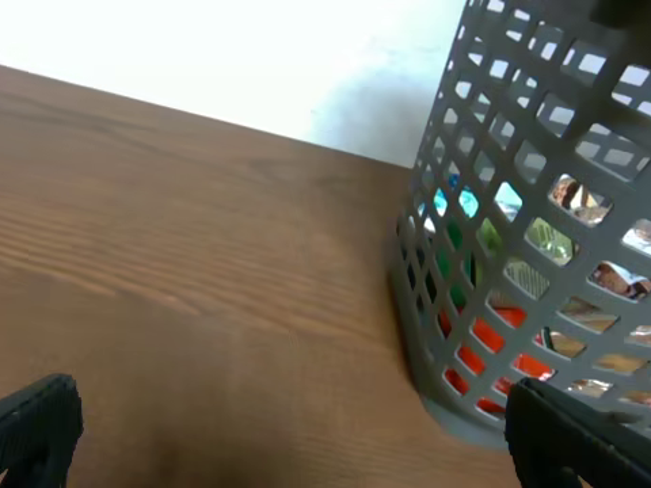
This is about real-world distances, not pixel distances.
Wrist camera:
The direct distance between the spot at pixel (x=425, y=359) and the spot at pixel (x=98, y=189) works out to 329 mm.
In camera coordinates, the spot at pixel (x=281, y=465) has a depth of 254 mm.
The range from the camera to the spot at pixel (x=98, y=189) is 404 mm.
